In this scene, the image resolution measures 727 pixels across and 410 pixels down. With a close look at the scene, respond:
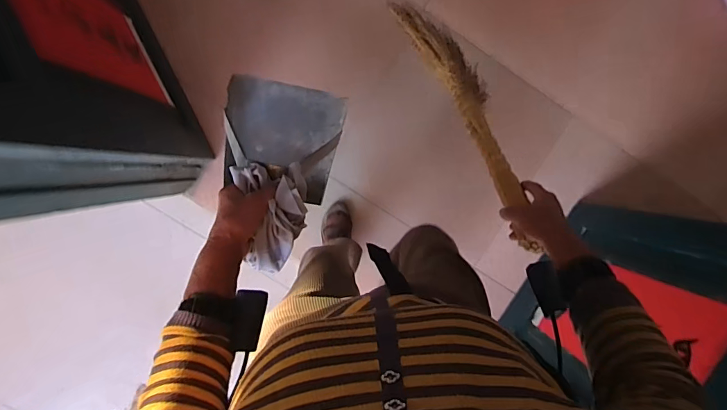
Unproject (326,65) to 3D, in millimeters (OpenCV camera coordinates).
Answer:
(-115, -433, 1319)

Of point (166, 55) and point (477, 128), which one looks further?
point (166, 55)

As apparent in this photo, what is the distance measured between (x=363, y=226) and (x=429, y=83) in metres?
0.492

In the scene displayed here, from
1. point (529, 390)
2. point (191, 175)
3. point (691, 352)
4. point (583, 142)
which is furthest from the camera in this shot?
point (583, 142)

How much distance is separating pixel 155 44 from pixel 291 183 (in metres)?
0.933

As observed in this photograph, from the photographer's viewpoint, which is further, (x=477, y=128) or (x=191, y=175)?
(x=191, y=175)

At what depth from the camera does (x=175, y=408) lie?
41.5 cm

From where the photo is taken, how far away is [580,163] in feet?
4.584

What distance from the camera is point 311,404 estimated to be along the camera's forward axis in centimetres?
28.4

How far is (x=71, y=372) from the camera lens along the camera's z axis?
138.0cm

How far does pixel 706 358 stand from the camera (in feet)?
2.585

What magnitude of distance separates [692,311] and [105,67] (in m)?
1.258

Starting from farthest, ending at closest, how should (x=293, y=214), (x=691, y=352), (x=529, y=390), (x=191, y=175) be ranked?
(x=191, y=175), (x=691, y=352), (x=293, y=214), (x=529, y=390)

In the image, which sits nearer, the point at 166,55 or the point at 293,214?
the point at 293,214

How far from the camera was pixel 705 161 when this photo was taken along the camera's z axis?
1410mm

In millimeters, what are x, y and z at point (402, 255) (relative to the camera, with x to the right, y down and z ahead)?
(80, 102, 868)

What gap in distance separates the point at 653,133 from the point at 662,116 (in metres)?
0.061

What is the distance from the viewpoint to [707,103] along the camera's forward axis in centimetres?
140.0

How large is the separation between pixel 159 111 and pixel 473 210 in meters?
0.942

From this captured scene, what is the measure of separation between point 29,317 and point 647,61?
7.107 feet

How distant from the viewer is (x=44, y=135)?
0.656 metres

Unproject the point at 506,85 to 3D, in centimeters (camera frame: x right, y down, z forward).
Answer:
(46.8, -39.1, 138.5)

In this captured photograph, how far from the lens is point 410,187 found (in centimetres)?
138.5
